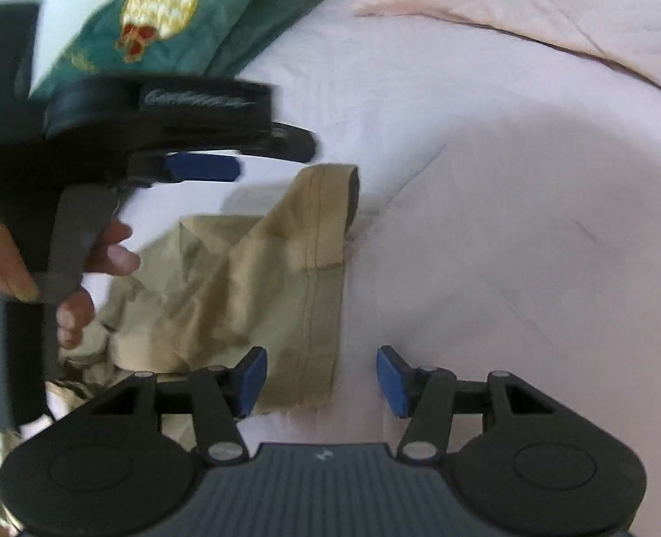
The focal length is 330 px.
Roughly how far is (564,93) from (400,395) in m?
0.217

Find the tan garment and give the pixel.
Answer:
[255,288]

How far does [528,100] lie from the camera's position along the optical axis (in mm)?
169

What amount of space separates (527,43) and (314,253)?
10.03 inches

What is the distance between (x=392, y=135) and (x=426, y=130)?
0.025m

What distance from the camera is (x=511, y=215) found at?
0.477 feet

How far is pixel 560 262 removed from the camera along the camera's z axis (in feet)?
0.404

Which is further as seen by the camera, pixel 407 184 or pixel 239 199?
pixel 239 199

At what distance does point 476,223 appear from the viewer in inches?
6.04

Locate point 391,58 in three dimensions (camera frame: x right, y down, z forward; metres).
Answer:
(0.058, -0.200, 0.265)

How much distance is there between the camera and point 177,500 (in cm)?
4.0

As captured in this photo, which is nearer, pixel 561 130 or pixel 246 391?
pixel 246 391

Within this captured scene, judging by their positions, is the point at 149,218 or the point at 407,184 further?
the point at 149,218

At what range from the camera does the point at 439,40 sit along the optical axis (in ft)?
0.808

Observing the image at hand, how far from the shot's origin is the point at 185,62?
0.386 metres

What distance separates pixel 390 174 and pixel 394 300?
0.083 meters

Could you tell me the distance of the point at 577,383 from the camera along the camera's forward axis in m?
0.100

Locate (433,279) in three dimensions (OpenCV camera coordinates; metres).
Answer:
(0.049, 0.005, 0.153)
